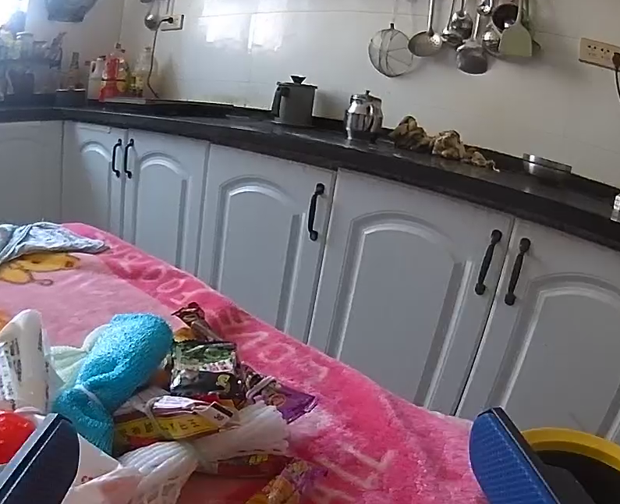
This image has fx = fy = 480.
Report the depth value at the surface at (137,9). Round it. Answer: around 2.15m
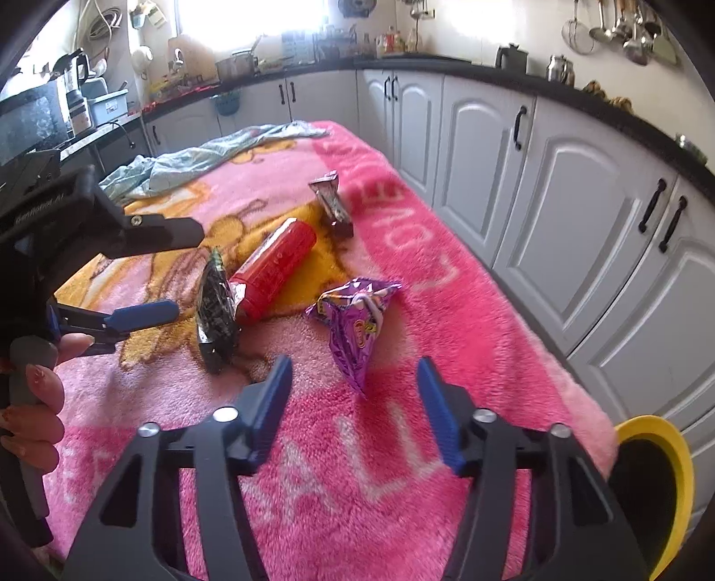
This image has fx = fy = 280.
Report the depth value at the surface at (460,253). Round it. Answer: around 0.22m
